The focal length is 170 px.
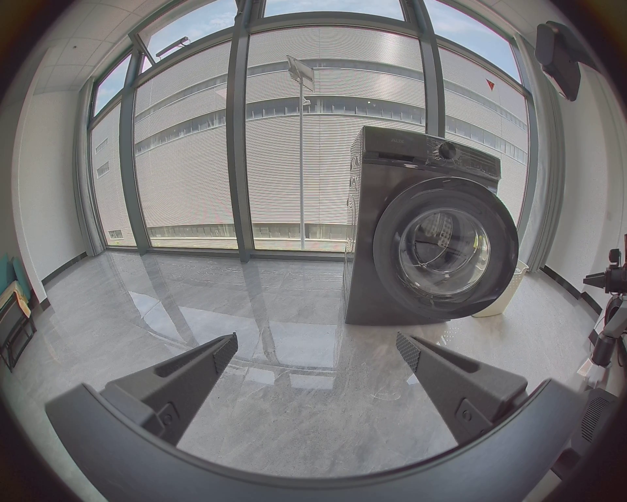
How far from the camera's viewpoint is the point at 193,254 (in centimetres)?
149.7

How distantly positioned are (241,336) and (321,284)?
59.6 cm

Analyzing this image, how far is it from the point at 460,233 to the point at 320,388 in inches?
31.38

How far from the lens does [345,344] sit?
0.686 metres

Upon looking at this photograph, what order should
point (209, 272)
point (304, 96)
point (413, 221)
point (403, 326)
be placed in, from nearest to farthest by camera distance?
1. point (413, 221)
2. point (403, 326)
3. point (304, 96)
4. point (209, 272)

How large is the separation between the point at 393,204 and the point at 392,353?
0.616 m

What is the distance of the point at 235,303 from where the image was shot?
928 mm

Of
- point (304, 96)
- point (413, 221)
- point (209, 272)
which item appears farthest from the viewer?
point (209, 272)

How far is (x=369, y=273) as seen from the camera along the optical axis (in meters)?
0.643

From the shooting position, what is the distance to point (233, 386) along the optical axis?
48.9 centimetres

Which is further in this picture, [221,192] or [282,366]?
[221,192]

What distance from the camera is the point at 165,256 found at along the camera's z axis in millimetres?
1483

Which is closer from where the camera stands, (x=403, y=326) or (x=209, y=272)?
(x=403, y=326)

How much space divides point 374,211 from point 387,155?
187mm

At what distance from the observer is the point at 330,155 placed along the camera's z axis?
1146 millimetres

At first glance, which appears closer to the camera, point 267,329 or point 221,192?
point 267,329

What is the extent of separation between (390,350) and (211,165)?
1.750 meters

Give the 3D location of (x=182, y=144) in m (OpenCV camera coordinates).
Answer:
(-1.169, -0.944, 1.114)

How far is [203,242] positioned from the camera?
151.7 centimetres

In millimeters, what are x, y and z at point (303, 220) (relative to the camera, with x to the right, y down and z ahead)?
(-80, -246, 1373)

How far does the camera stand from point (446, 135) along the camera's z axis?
0.895m

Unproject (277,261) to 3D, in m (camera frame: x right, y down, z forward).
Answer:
(-0.301, 0.100, 1.410)

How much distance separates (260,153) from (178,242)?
1314mm
